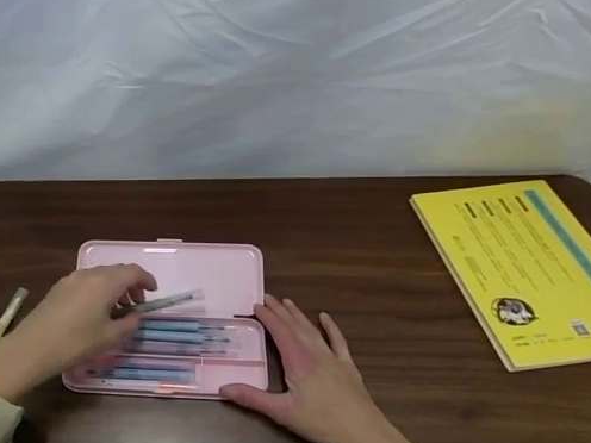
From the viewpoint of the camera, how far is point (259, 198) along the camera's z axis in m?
0.716

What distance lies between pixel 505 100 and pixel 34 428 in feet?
1.907

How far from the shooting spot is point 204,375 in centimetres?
53.4

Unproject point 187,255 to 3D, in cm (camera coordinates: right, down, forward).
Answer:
(-11.3, 4.1, 58.0)

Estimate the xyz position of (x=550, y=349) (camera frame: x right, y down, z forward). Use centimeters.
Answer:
(23.4, 13.8, 62.1)

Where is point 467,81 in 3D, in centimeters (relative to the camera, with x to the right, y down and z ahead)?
(15.6, -14.9, 59.9)

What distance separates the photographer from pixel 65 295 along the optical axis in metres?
0.434

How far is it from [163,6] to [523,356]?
497 millimetres

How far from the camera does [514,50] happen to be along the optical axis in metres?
0.571

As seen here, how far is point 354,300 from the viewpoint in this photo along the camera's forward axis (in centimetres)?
63.6

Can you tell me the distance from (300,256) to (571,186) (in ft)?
1.165

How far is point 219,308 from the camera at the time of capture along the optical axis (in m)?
0.571

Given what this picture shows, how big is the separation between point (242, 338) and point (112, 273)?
17.3cm

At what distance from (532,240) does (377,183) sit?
180mm

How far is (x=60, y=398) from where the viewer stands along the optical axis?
0.496 metres

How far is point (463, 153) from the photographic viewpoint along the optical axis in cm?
71.4

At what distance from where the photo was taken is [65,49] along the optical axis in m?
0.515

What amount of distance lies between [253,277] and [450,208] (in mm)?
265
